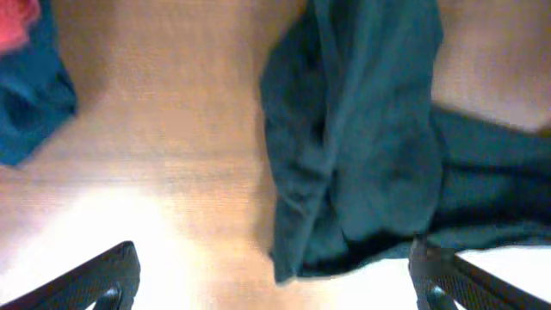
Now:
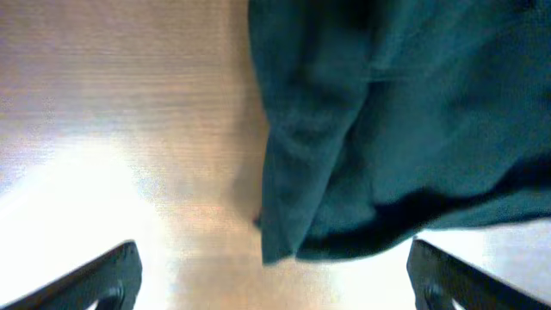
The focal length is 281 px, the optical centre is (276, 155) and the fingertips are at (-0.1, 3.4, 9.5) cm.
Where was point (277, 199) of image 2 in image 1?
[283, 237]
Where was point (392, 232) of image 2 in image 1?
[363, 259]
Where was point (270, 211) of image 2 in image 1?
[279, 244]
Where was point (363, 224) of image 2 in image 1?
[340, 253]
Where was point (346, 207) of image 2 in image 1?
[328, 242]
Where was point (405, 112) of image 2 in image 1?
[357, 184]
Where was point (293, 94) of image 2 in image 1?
[290, 173]
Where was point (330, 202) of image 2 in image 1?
[317, 238]
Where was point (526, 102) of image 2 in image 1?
[434, 173]
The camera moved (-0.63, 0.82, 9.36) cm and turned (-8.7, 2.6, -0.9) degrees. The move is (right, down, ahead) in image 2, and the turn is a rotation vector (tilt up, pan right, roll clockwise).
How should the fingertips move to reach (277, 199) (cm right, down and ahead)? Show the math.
In image 1: (283, 237)
Lens distortion: small
Without the rotation = (283, 237) rotated by (8.7, -2.6, 0.9) degrees = (269, 192)
Disparity in x = 269 - 277 = -8 px, too small to triangulate
Depth by eye ≈ 16.8 cm
Right of the camera = (x - centre x) * depth / focal length = (277 - 276) * 16.8 / 281 = 0.1 cm
Down from the camera = (y - centre y) * depth / focal length = (199 - 155) * 16.8 / 281 = 2.6 cm
From the fingertips = (right, down, depth) - fingertips = (0.1, 2.6, 16.8) - (-0.1, 3.4, 9.5) = (0.2, -0.8, 7.3) cm
If I closed now, would that point be between the fingertips? no
